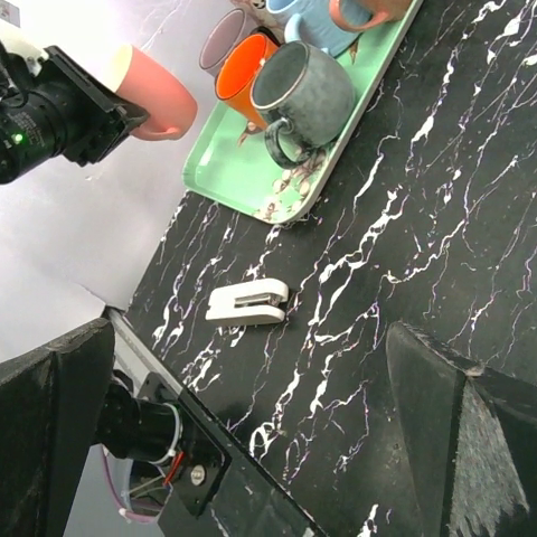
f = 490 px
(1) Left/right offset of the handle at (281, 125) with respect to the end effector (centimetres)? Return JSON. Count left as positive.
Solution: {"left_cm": -2.0}
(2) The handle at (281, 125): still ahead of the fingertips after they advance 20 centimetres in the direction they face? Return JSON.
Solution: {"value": true}
